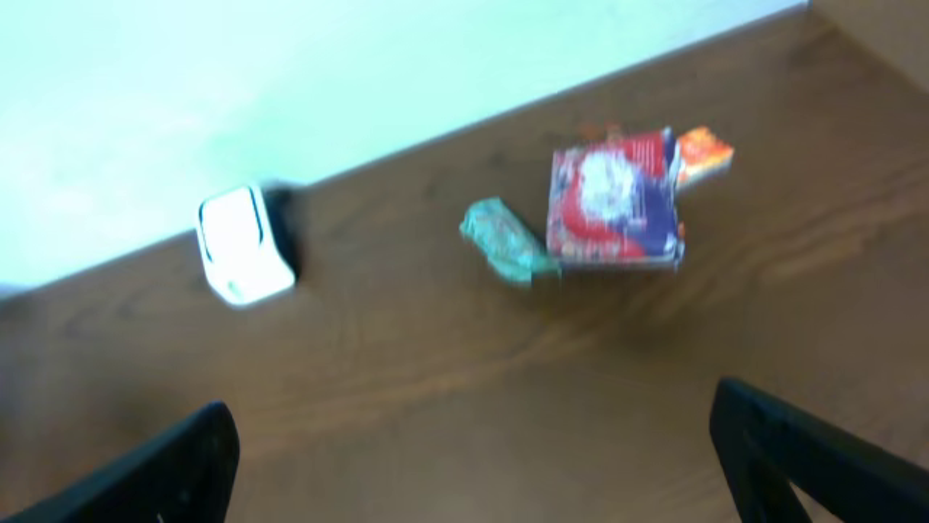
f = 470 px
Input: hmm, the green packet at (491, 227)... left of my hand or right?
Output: right
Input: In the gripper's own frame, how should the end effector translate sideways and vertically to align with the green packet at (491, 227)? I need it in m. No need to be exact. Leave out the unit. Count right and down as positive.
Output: [0.03, 0.11]
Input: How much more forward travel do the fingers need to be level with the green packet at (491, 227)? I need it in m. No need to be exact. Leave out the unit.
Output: 0.40
